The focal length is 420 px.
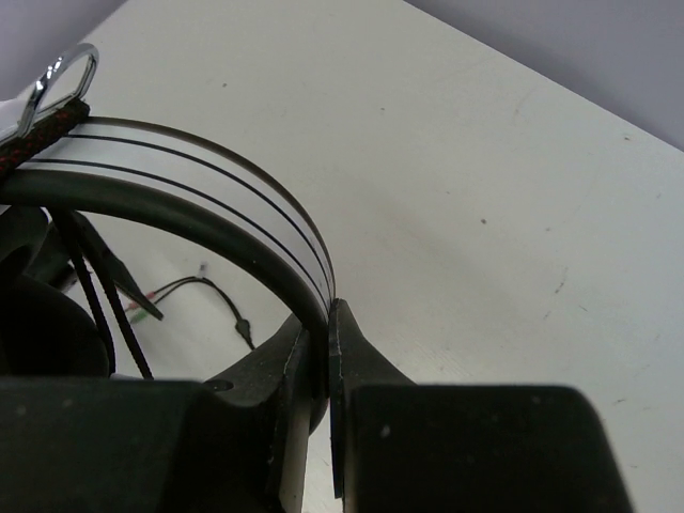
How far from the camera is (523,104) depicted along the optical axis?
542mm

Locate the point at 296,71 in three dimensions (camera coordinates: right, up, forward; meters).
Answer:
(-0.067, 0.282, 0.613)

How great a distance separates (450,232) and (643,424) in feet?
0.908

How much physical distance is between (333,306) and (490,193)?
430 millimetres

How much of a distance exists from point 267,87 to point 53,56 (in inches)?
16.15

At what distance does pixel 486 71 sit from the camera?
56.5cm

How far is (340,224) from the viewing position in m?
0.527

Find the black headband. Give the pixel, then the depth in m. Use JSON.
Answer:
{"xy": [193, 208], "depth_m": 0.088}

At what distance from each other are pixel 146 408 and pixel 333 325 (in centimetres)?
8.2

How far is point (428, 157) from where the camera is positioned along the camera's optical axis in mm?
538

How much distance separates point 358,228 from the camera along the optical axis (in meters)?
0.521

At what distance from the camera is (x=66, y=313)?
181 mm

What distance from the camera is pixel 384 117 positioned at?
567 mm

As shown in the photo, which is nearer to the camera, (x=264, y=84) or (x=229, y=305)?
(x=229, y=305)

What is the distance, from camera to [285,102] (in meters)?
0.598

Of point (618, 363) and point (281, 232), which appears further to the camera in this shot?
point (618, 363)

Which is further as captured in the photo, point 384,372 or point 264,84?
point 264,84

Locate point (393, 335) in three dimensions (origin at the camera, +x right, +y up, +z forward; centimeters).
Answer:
(5.8, -8.2, 47.5)
